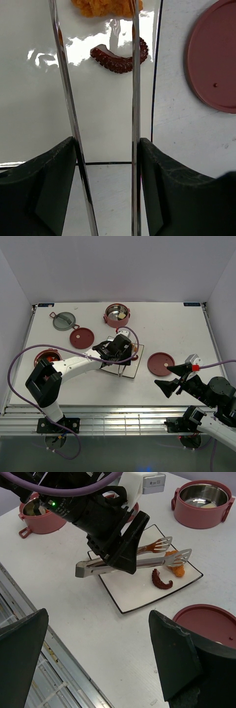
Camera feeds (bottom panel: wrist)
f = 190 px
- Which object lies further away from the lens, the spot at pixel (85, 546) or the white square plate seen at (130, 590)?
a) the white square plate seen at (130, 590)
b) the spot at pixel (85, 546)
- b) the spot at pixel (85, 546)
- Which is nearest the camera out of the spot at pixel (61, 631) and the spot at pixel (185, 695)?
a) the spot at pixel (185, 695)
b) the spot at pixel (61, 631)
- a) the spot at pixel (185, 695)
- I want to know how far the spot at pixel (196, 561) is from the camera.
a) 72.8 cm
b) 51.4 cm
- b) 51.4 cm
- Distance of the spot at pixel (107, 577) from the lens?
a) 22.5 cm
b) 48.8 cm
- b) 48.8 cm
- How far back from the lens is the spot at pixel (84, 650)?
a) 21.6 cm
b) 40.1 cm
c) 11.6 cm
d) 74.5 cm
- b) 40.1 cm
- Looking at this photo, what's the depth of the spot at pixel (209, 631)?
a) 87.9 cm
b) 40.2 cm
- b) 40.2 cm
